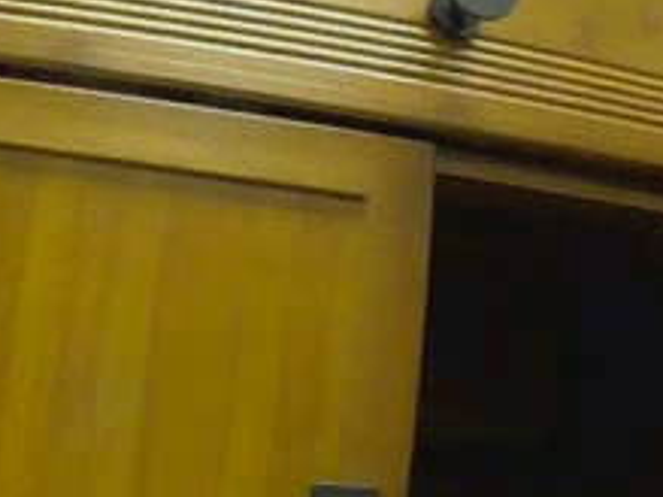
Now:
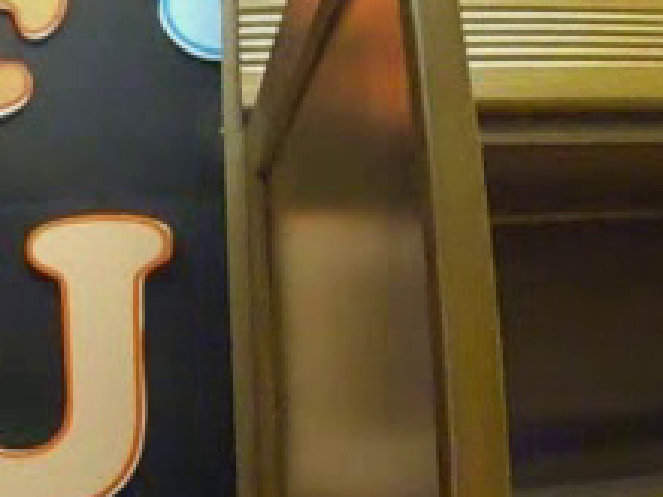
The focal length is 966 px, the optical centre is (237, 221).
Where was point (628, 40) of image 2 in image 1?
[304, 36]
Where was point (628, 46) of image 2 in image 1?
[301, 42]
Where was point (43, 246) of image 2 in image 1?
out of view
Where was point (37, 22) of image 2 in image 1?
out of view
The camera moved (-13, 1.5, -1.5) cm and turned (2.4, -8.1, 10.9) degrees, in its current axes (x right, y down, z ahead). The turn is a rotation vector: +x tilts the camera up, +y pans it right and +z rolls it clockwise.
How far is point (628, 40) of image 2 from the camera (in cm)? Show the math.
Same point in image 1: (304, 36)
Lens distortion: too large to triangulate
Depth ~ 47.4 cm
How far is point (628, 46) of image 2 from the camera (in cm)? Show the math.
Same point in image 1: (301, 42)
Lens distortion: too large to triangulate
Depth ~ 47.4 cm
